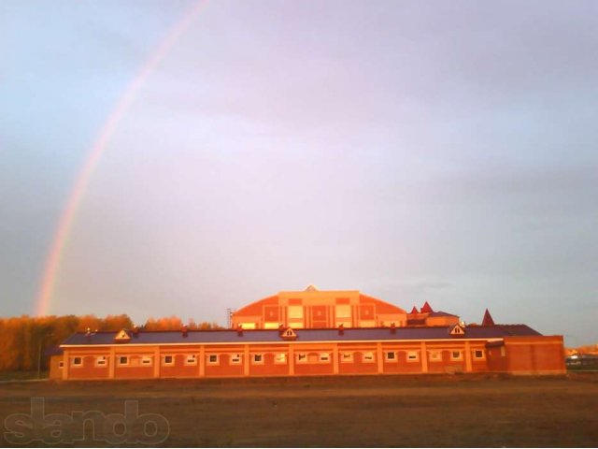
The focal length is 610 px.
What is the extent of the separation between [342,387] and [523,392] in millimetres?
12457

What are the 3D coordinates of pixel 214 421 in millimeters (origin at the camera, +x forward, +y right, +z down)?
(19828, -2736, 6364)

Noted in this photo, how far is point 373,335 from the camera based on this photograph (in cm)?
6172

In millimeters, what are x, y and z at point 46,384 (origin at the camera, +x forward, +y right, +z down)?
(55000, -22683, 14381)

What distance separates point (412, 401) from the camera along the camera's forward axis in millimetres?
25875

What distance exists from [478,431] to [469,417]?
10.5 ft

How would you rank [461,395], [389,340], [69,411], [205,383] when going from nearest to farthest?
[69,411], [461,395], [205,383], [389,340]

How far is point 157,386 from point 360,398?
78.1 feet

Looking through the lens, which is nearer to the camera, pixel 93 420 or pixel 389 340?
pixel 93 420

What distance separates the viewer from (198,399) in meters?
29.9

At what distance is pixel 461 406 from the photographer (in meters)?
23.4

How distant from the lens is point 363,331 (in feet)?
205

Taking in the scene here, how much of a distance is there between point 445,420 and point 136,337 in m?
48.4

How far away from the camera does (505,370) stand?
56125 mm

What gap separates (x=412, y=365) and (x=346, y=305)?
20411mm

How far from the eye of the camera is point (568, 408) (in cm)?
2236

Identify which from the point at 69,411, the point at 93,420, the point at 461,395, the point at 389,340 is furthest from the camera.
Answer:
the point at 389,340

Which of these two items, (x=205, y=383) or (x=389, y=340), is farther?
(x=389, y=340)

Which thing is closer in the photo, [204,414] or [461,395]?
[204,414]

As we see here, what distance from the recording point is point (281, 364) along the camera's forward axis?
60.4 m

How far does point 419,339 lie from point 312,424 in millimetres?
43804

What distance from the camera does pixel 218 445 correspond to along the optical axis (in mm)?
14859

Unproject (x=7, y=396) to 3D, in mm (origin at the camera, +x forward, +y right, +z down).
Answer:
(37188, -17718, 10404)
